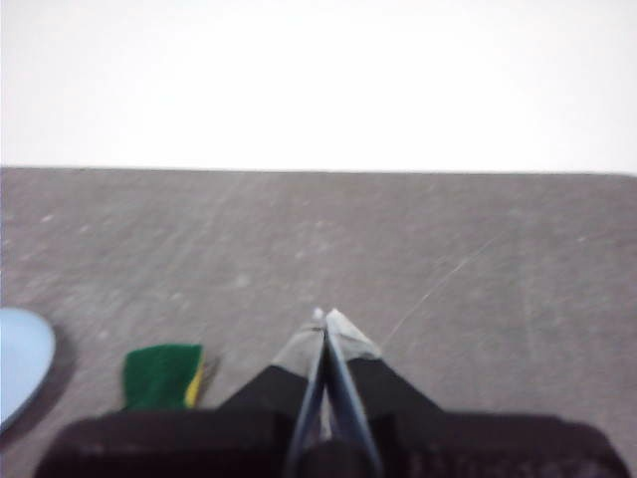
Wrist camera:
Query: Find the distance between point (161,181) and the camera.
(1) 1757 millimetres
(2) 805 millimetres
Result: (2)
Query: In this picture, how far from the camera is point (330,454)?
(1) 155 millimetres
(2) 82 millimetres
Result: (2)
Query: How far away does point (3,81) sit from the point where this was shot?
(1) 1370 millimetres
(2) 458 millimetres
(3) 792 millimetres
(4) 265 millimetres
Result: (3)
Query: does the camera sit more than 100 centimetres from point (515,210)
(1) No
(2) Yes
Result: (1)
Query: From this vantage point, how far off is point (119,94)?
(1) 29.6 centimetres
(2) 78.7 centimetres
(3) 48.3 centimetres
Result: (2)
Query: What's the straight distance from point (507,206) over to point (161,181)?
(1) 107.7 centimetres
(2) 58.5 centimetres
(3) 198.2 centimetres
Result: (2)
